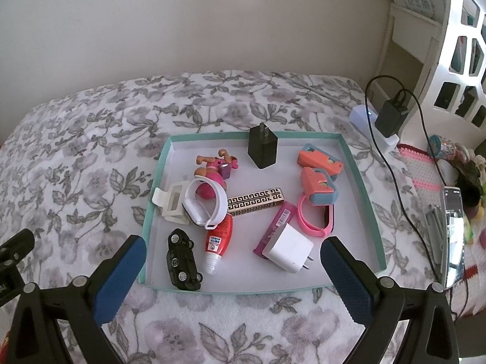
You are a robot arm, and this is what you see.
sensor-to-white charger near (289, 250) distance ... 207 millimetres
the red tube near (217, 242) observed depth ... 230 millimetres
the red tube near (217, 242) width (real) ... 26 millimetres
